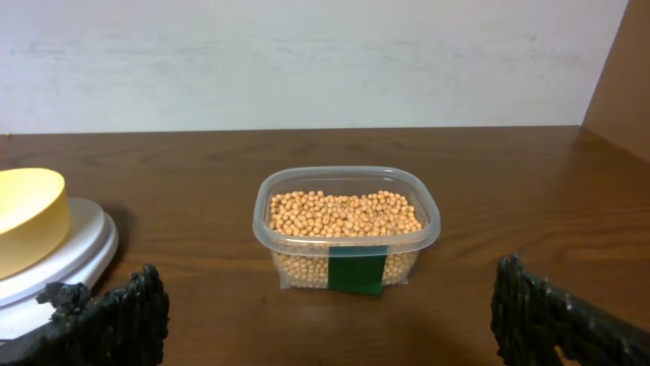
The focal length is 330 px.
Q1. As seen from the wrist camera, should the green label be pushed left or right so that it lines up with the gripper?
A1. left

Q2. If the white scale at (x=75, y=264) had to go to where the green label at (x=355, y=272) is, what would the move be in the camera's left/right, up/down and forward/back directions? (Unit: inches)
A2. 9.5 to the right, 0.1 down, 0.4 back

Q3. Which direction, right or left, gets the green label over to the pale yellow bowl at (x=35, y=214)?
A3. left

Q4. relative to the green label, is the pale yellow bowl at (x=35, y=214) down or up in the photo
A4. up

